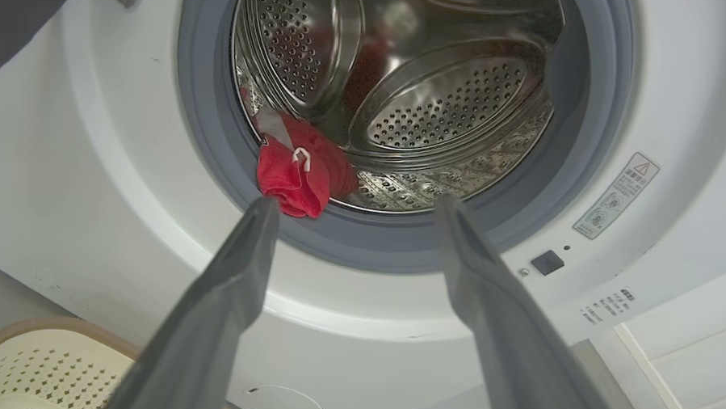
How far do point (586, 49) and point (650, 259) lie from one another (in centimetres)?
19.0

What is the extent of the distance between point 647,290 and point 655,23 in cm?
23.3

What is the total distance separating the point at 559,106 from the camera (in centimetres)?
33.7

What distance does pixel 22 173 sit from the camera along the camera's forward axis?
362 millimetres

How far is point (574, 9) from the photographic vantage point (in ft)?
0.837

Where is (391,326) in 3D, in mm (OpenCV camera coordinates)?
(30, 133, 438)

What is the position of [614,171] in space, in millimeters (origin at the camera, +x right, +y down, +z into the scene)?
(202, -26, 316)

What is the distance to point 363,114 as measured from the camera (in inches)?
28.46

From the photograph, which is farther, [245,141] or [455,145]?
[455,145]

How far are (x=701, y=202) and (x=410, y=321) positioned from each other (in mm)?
282

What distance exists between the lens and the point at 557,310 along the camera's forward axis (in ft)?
1.252

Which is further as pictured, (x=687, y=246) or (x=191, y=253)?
(x=191, y=253)

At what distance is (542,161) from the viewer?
353mm

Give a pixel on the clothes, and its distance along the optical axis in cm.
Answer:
[299, 174], 39.2 cm

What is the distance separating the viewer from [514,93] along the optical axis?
68.6cm

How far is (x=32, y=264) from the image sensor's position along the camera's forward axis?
0.440 meters

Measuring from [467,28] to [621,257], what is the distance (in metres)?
0.429

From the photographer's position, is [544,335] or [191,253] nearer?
[544,335]
